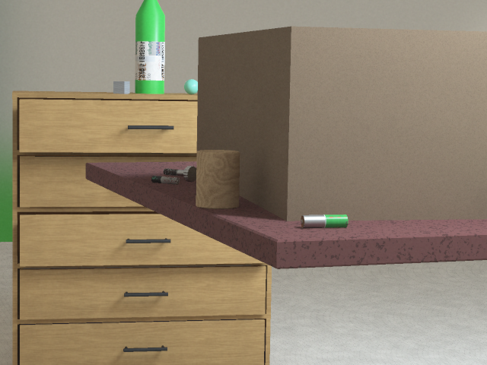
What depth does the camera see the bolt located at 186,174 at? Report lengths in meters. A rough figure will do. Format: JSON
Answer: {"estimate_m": 1.7}
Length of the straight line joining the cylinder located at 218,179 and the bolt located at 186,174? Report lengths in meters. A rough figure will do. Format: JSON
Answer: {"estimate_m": 0.3}
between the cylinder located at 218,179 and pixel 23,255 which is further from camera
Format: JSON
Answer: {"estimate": "pixel 23,255"}
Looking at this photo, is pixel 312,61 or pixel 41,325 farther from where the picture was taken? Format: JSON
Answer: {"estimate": "pixel 41,325"}
